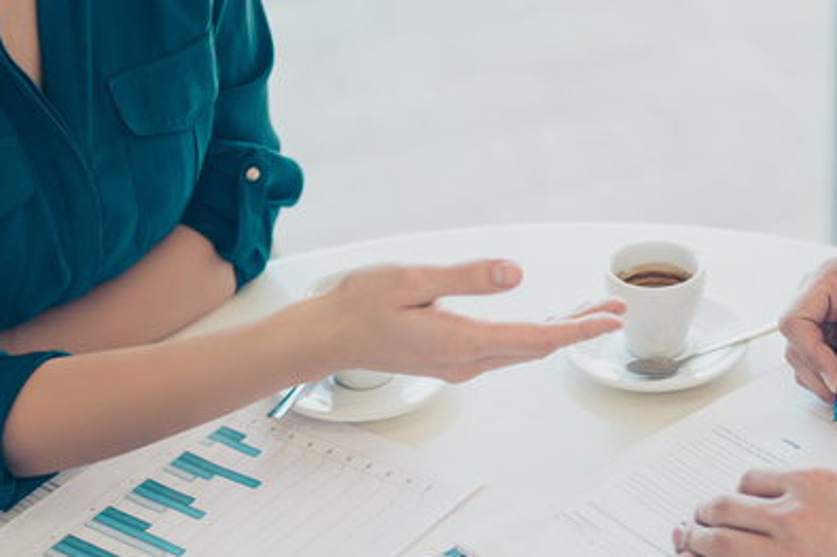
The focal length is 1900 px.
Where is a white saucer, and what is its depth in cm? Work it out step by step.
Position in the image: (691, 375)
Edges: (581, 371), (749, 344)
Size in pixels = √((749 - 581)² + (371 - 344)²) = 170 px
True size ≈ 11.1 cm
Depth = focal length · true size / size in pixels = 1900 · 11.1 / 170 = 124.1 cm
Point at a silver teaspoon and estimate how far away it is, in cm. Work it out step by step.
Position in the image: (681, 361)
Edges: (626, 371), (778, 327)
Size in pixels = √((778 - 626)² + (371 - 327)²) = 158 px
True size ≈ 10.2 cm
Depth = focal length · true size / size in pixels = 1900 · 10.2 / 158 = 122.7 cm
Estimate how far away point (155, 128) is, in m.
1.266
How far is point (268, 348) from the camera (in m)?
1.149
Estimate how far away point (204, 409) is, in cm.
115.8
